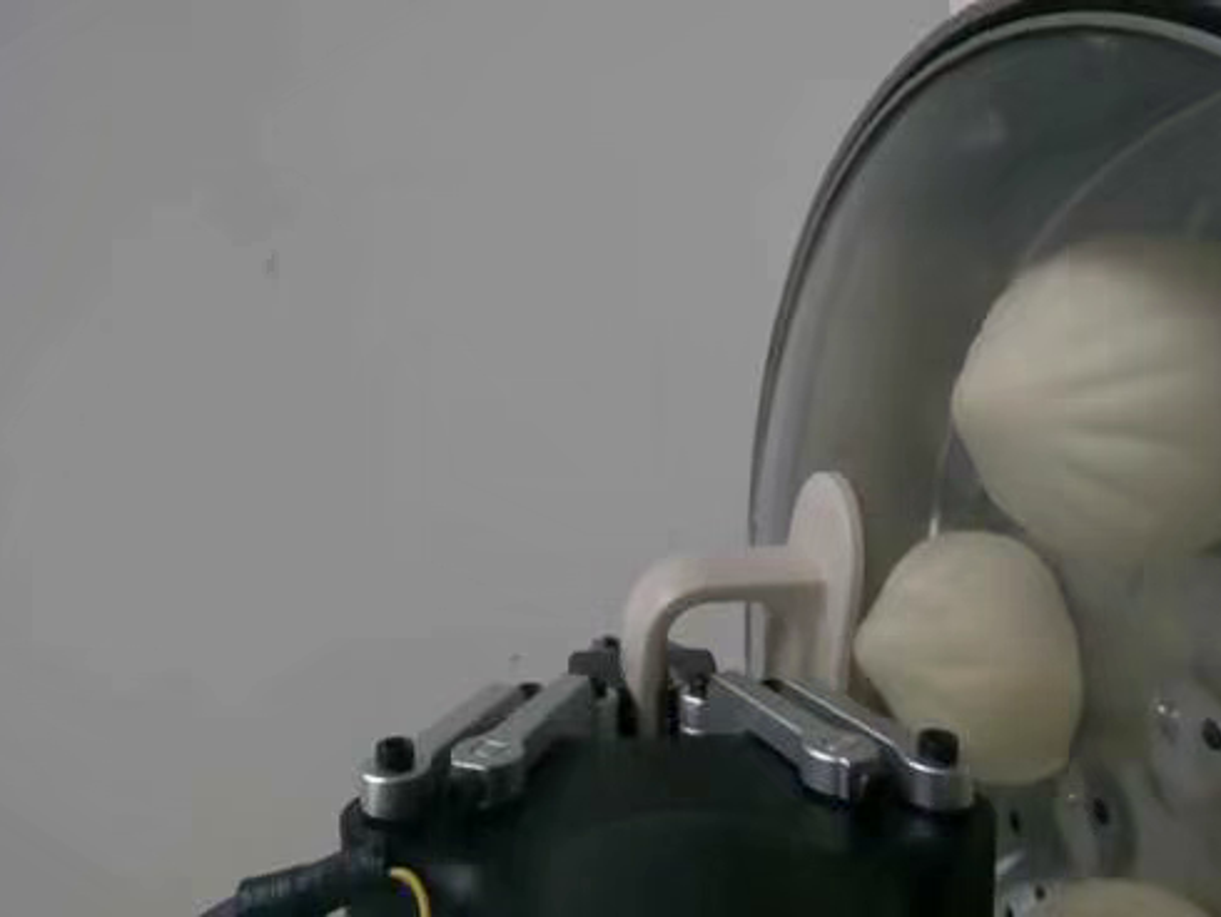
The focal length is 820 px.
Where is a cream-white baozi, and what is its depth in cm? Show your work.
Location: (1130, 382)
Endpoints: (1127, 237), (1127, 561)
Span in the image = 561 - 237 = 324 px
Real span ≈ 7.3 cm
Distance = focal length · real span / span in the image = 820 · 7.3 / 324 = 18.5 cm
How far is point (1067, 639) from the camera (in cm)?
22.6
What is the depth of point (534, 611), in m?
0.483
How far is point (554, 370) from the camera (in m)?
0.470
